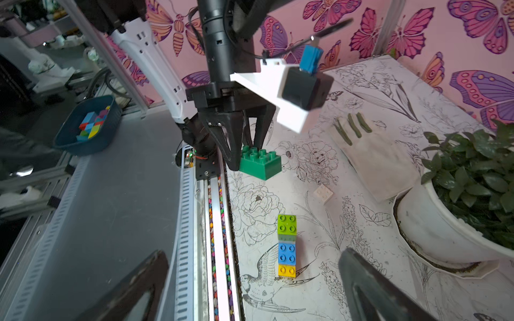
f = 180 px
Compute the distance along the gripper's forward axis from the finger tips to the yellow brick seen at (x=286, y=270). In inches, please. ~5.9in.
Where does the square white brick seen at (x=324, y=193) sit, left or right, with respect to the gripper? Right.
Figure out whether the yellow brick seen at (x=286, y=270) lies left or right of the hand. Right.
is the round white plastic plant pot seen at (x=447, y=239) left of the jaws No.
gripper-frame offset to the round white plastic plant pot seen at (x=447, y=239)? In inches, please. 12.0in to the right, 5.7in down and 5.5in forward.
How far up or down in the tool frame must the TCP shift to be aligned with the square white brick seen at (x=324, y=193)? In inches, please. 6.8in down.
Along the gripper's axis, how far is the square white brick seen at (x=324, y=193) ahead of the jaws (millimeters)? ~284mm.
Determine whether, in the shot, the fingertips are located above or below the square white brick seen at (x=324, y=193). Below.
